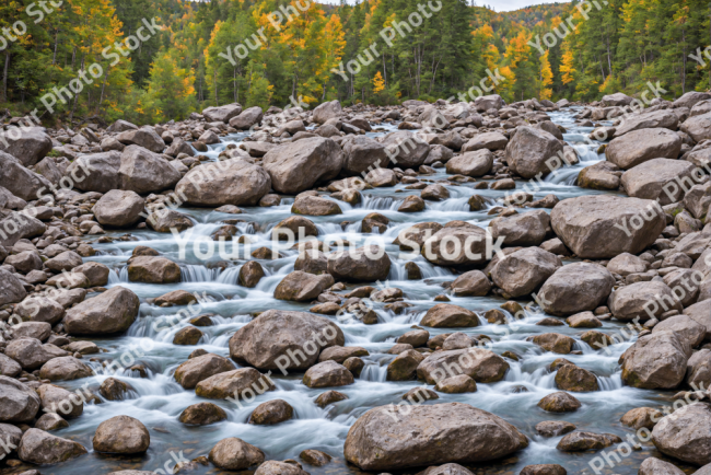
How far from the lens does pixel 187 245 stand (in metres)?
15.7

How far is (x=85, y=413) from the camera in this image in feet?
25.6

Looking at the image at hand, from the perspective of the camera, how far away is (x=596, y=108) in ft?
115

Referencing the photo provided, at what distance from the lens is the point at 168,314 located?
36.9ft

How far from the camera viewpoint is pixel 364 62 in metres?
63.0

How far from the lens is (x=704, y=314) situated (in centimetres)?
928

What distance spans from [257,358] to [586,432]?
4.77 meters

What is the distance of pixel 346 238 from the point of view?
16.0 m

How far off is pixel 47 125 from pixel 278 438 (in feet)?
98.4

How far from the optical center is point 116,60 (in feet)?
132

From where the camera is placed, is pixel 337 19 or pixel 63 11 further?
pixel 337 19

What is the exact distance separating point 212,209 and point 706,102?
2015 centimetres

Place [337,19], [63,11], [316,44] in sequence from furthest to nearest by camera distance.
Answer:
[337,19] > [316,44] > [63,11]

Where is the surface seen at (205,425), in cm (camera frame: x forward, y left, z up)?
(766, 198, -247)

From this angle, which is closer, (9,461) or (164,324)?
(9,461)

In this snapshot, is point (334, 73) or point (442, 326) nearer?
point (442, 326)

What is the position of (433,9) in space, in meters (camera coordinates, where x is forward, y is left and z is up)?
(61.12, -8.20, 23.91)

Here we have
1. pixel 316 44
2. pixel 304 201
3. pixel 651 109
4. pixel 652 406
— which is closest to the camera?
pixel 652 406

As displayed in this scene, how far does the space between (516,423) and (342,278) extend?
6221 millimetres

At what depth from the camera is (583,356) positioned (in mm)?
9367

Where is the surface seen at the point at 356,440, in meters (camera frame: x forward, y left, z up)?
(6.66, -0.01, -2.32)

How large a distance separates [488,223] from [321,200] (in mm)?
5119

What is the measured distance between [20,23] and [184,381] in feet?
97.8
